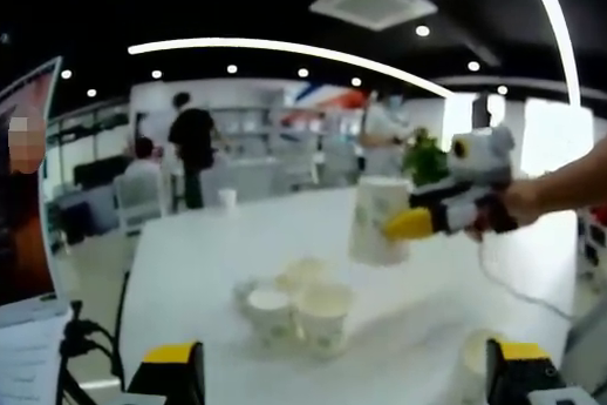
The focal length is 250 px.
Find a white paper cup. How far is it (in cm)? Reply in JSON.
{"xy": [321, 303], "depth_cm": 29.6}
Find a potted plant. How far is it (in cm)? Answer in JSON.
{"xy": [425, 166], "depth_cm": 86.3}
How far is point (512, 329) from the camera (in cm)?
33.3
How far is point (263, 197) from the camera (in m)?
1.141
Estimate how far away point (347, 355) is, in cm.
31.4
